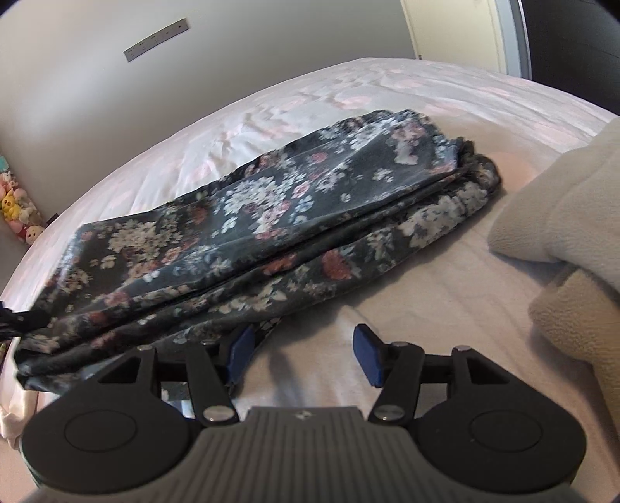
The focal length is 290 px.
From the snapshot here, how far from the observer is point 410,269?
0.171 meters

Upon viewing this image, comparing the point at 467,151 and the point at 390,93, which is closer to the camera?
the point at 467,151

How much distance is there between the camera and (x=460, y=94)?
364 millimetres

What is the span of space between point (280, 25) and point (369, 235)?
5.875 ft

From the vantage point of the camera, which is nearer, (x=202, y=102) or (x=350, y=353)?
(x=350, y=353)

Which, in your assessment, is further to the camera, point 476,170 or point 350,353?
point 476,170

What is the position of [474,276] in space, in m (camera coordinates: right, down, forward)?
(0.099, 0.010, 0.152)

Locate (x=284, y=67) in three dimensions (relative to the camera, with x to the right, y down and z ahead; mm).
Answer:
(-139, -1153, 1449)

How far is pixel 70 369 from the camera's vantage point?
0.149 m

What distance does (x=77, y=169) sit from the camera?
135.6 centimetres

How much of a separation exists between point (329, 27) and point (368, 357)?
193.5cm

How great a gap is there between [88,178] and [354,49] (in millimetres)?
1902

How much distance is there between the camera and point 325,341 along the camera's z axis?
0.515ft

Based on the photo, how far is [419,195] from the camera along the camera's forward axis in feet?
0.561

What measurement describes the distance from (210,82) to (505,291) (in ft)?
5.781

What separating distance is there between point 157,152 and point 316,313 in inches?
32.36

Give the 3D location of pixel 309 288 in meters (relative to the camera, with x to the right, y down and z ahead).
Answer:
(0.001, 0.014, 0.142)

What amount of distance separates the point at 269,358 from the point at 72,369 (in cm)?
15.5

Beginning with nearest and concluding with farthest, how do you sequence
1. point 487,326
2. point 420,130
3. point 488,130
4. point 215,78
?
point 487,326 → point 420,130 → point 488,130 → point 215,78

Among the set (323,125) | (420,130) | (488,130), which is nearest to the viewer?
(420,130)

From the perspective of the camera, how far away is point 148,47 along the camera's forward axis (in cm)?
112.7

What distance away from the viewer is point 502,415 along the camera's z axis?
0.048 metres

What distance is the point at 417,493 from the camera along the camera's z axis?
3.3 cm
